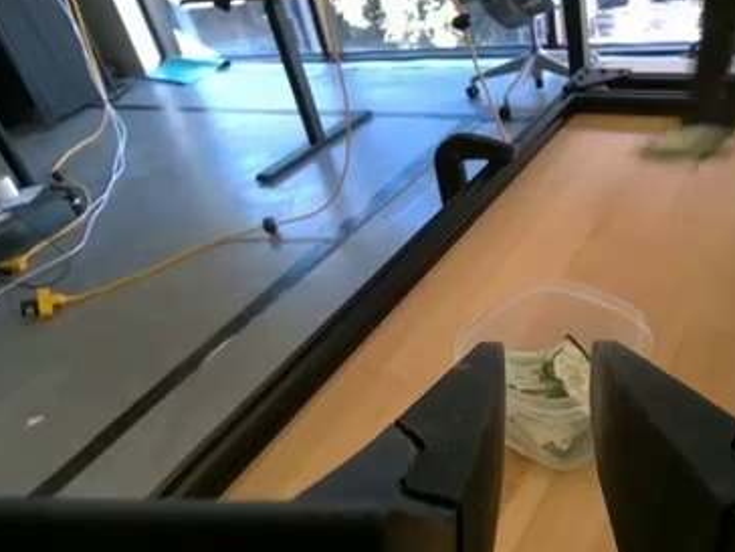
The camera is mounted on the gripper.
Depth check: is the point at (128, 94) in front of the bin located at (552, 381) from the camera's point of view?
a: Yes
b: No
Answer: b
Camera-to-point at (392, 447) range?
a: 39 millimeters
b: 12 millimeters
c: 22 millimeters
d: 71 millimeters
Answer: d
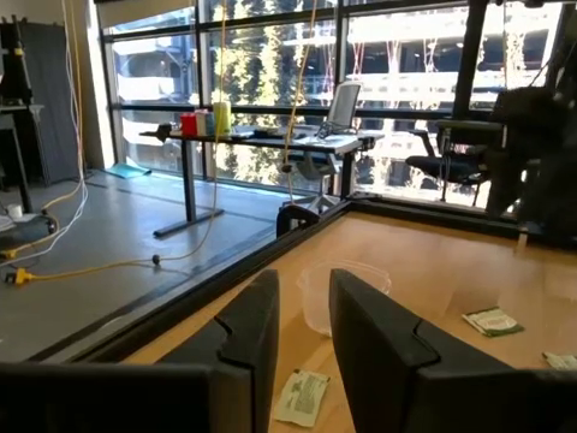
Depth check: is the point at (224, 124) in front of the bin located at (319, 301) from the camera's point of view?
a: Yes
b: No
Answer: b
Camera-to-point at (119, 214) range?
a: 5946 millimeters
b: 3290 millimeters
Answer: b
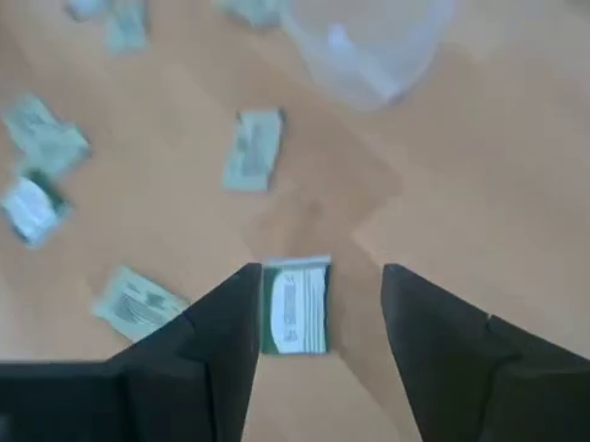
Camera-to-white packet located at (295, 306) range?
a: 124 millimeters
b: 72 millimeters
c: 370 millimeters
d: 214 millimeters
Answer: d
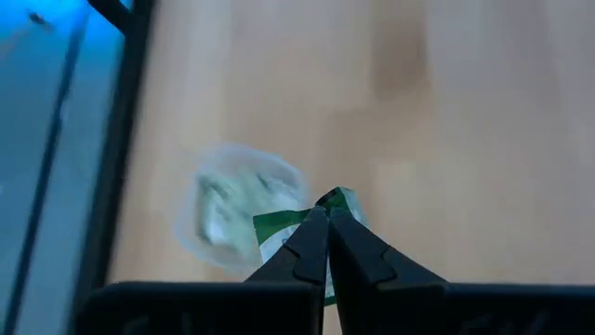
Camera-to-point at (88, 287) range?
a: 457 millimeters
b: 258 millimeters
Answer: b
